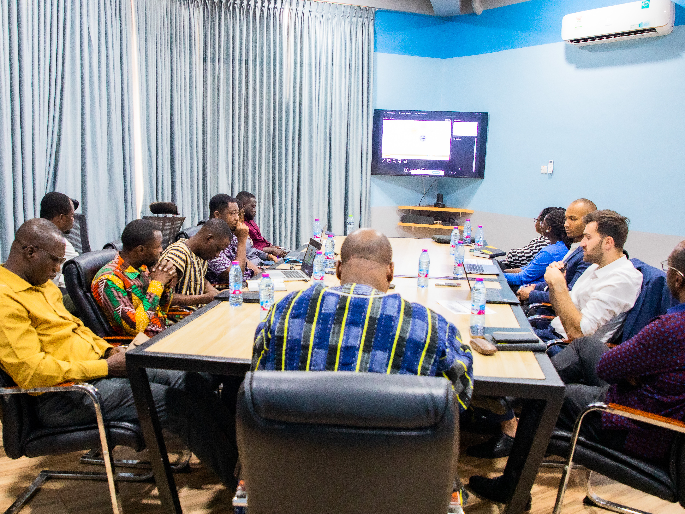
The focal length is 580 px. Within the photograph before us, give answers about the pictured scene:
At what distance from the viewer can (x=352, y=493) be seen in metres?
1.10

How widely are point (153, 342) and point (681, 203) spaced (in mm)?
4846

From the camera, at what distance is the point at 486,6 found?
6700mm

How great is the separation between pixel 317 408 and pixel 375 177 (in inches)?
244

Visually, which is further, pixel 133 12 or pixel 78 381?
pixel 133 12

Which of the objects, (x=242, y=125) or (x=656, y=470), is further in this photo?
(x=242, y=125)

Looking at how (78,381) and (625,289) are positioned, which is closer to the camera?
(78,381)

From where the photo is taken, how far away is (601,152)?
18.8 feet

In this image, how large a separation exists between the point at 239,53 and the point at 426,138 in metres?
2.36

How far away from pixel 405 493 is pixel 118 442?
1.29 metres

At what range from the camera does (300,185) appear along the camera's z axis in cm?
661

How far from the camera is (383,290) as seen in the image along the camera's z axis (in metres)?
1.65

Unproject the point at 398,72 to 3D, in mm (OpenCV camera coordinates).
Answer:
(675, -2244, 7011)

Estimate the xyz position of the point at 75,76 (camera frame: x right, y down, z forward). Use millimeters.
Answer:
(-1964, -1328, 4091)

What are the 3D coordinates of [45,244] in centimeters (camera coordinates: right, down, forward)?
(-107, -4, 202)

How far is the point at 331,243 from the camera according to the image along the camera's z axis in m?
4.26

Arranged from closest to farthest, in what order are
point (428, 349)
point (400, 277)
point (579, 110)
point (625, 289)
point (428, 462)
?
point (428, 462)
point (428, 349)
point (625, 289)
point (400, 277)
point (579, 110)

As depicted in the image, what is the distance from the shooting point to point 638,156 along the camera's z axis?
5.46 metres

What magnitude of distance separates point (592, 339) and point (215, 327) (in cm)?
160

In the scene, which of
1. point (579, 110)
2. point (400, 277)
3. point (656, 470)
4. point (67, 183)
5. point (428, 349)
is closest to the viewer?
point (428, 349)

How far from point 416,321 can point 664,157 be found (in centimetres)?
485

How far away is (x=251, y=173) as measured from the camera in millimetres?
6297

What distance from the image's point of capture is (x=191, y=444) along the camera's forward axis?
2.10 m
